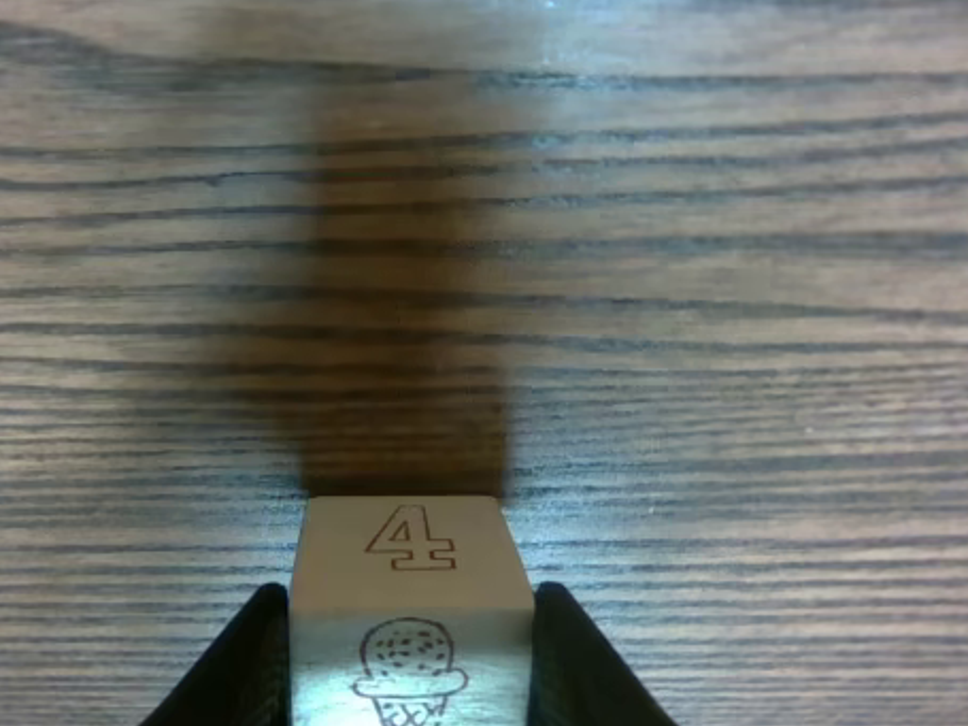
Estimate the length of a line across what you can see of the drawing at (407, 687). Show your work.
Physical span ≈ 1.2 cm
Endpoints: (375, 708), (452, 659)
Span in the image = √((452 − 375)² + (708 − 659)²) = 91 px
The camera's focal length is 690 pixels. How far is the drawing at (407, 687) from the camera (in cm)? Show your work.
Depth = focal length × physical span / span in the image = 690 × 1.2 / 91 = 9.1 cm
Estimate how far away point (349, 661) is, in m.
0.084
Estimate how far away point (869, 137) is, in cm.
9.2
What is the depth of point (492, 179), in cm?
9.5
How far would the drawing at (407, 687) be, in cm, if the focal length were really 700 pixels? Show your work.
Depth = focal length × physical span / span in the image = 700 × 1.2 / 91 = 9.2 cm
